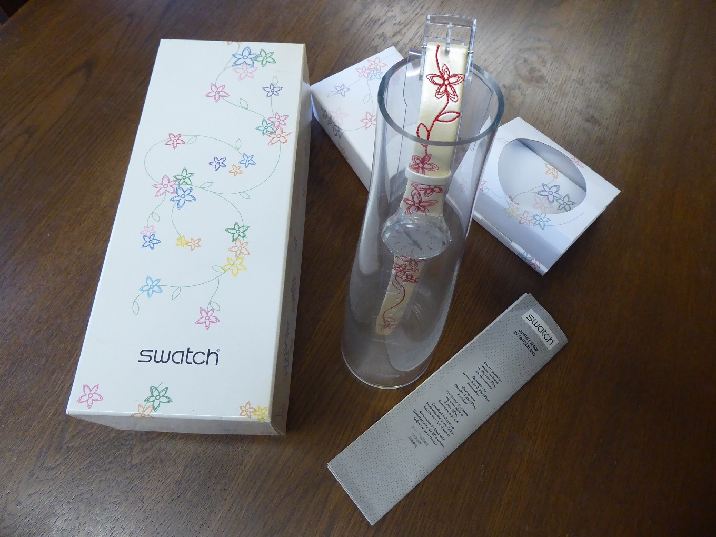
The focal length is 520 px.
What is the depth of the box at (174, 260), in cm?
37.6
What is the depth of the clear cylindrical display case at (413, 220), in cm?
27.9
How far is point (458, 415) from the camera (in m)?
0.351
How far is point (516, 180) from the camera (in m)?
0.472
